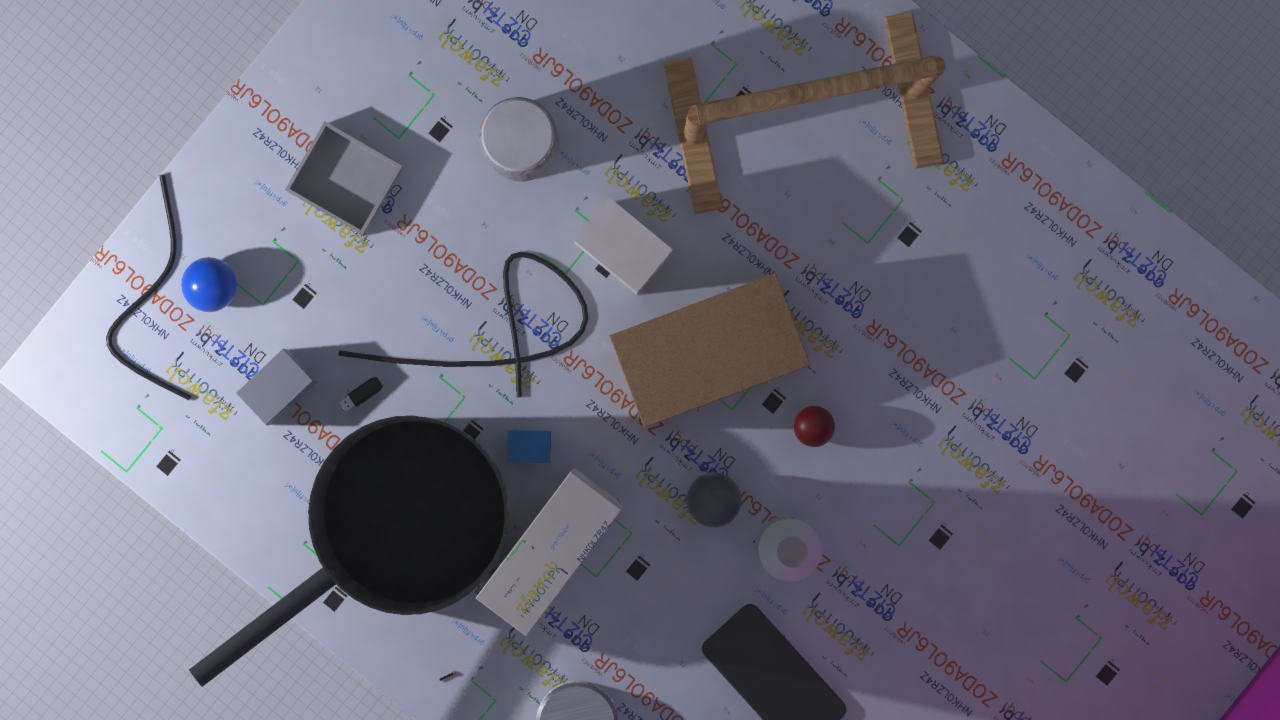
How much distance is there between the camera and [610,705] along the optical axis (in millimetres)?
3595

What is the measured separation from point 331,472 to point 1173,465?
0.869 metres

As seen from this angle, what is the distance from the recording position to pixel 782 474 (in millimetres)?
3633

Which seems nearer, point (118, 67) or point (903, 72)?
point (903, 72)

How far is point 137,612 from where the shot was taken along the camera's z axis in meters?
4.367

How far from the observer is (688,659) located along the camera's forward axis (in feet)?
11.910

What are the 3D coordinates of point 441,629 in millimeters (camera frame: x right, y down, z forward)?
(-205, 278, 3630)

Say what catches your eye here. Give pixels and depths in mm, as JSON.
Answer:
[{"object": "box", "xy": [550, 551], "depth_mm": 3414}, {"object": "ball", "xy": [713, 499], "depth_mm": 3576}]

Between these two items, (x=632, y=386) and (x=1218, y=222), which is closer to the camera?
(x=632, y=386)

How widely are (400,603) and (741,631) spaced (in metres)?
0.352

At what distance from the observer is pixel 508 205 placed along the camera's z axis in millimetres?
3636

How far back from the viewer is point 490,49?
363.9 centimetres

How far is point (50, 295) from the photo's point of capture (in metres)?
4.372

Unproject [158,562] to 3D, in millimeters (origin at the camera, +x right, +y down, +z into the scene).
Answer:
(-599, 252, 4368)

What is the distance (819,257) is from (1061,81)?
850mm

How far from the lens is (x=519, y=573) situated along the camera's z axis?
3.414 meters

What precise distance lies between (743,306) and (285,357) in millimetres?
469
